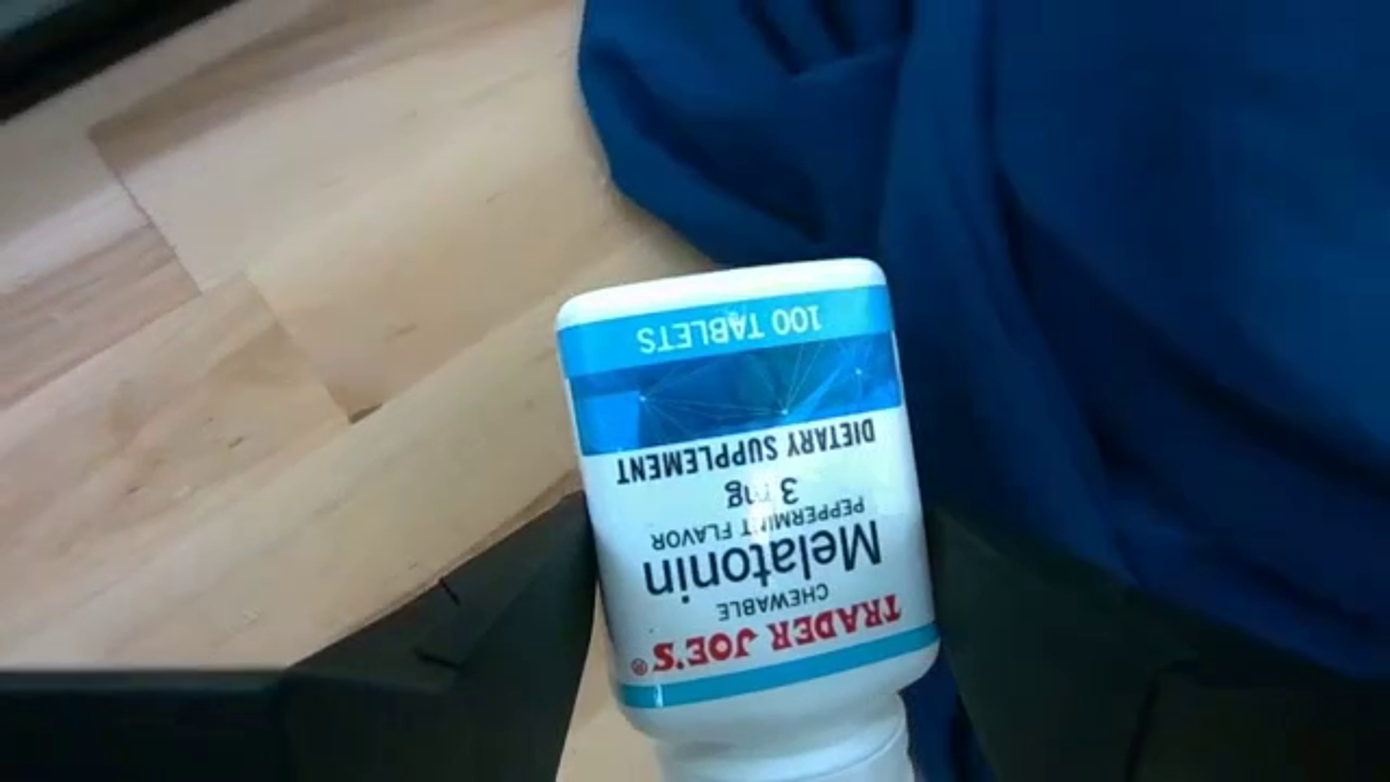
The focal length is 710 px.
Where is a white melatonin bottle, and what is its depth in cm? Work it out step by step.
Location: (748, 489)
Edge pixels: (599, 558), (919, 510)
Apparent size = sqrt((919 - 599)^2 + (558 - 510)^2) = 324 px
Real size ≈ 4.5 cm
Depth = focal length * real size / apparent size = 710 * 4.5 / 324 = 9.9 cm
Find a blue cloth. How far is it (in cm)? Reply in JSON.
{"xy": [1087, 259], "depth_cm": 10.2}
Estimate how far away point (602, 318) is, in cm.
9.4
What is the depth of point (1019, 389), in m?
0.12
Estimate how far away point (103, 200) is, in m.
0.15
